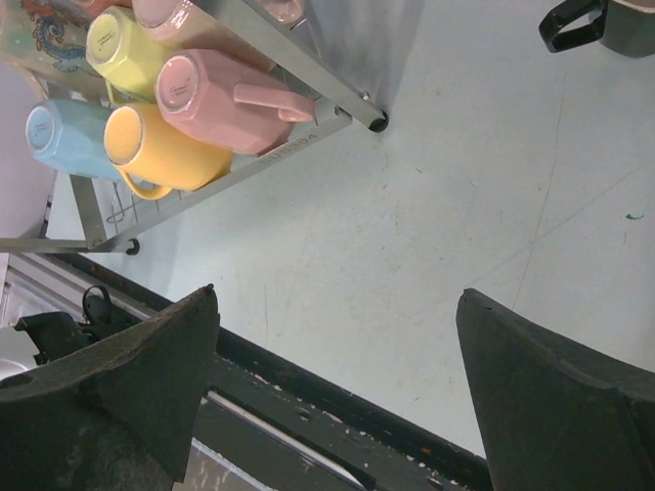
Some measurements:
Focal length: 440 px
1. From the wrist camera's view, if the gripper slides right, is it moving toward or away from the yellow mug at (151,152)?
away from
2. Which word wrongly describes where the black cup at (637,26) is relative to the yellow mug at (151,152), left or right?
left
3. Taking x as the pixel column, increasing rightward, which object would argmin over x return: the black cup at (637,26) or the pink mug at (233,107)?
the pink mug
